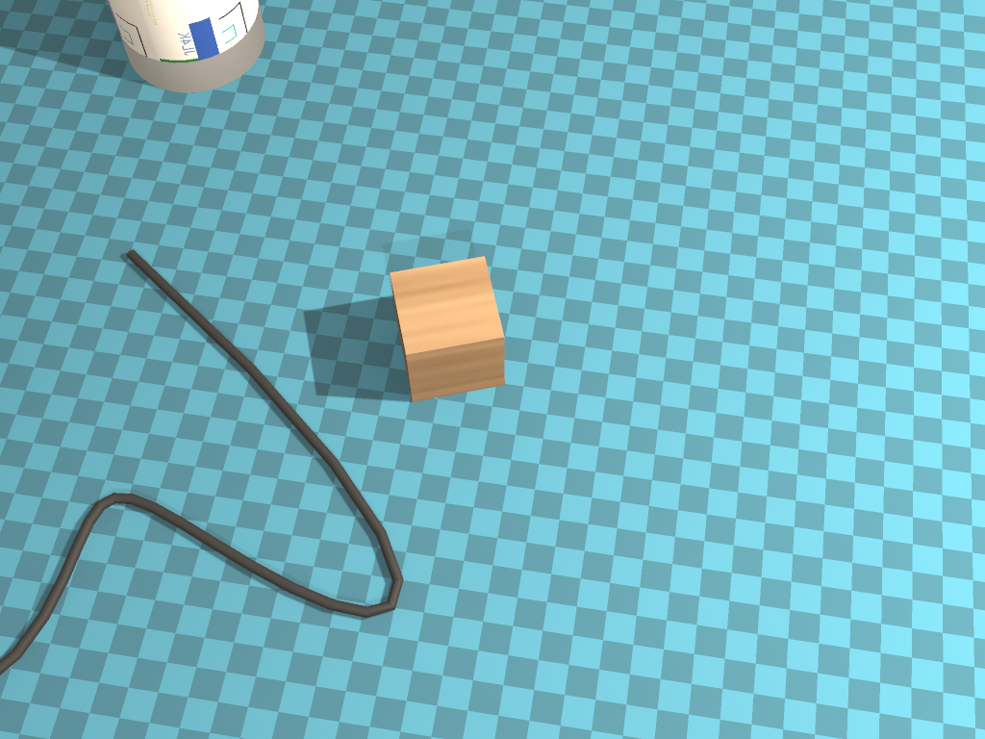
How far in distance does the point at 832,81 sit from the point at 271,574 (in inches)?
9.99

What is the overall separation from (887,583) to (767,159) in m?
0.150

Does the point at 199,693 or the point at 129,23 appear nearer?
the point at 199,693

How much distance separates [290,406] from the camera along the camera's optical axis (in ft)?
1.285

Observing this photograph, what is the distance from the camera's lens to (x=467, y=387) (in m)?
0.393

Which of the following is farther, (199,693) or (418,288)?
(418,288)

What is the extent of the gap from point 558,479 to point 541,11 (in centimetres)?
18.4

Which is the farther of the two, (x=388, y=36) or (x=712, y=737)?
(x=388, y=36)

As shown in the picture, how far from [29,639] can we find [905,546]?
0.799 ft

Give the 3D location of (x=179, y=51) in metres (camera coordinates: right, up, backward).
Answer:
(-0.104, 0.106, -0.437)

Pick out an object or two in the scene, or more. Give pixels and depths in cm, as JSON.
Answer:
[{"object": "cube", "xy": [449, 328], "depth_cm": 37.4}]

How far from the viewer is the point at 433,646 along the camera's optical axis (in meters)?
0.357

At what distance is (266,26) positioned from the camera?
470 mm

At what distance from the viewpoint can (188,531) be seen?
14.64 inches

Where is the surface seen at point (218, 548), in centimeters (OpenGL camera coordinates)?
(-7.7, -5.0, -36.9)

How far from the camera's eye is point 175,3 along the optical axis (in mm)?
419

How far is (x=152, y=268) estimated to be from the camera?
0.416m

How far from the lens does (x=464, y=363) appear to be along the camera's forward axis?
38.0 cm
